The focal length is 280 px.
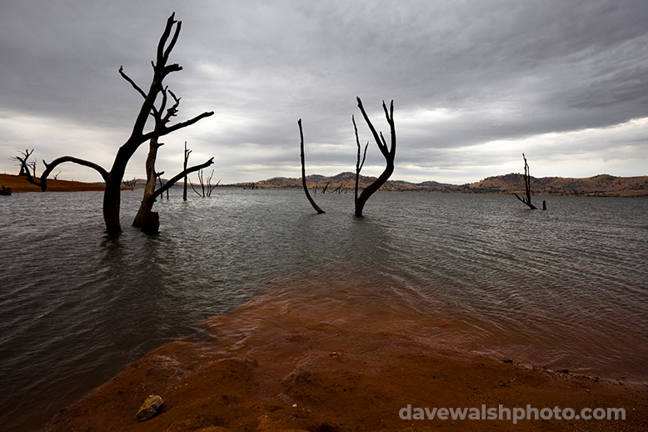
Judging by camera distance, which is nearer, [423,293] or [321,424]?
[321,424]

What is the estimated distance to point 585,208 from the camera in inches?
2239

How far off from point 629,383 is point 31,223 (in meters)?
26.1

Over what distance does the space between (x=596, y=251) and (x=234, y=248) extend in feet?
57.8

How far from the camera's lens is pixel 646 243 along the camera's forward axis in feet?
56.7

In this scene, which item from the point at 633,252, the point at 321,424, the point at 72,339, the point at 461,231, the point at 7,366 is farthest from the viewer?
the point at 461,231

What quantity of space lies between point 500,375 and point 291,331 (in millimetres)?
3325

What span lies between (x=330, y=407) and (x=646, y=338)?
633cm

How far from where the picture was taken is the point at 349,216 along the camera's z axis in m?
30.2

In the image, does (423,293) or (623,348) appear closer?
(623,348)

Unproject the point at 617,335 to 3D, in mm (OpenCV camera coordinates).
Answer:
(5540, 2264, 5405)

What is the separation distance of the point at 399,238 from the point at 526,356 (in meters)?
12.1

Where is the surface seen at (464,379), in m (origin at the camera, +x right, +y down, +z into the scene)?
(1.85, 2.16, 3.75)

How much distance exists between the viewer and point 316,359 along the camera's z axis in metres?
4.20

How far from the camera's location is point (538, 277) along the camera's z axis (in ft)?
30.7

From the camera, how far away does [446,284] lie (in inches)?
330

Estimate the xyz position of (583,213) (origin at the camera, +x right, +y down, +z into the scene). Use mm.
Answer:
(37506, -236, 41513)

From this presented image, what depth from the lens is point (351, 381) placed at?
3574mm

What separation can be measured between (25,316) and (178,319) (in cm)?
288

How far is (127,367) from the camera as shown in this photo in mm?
3980

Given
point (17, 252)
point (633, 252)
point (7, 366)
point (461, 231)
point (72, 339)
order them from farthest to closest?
point (461, 231) > point (633, 252) > point (17, 252) > point (72, 339) > point (7, 366)

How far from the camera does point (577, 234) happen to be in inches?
795

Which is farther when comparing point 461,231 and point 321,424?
point 461,231
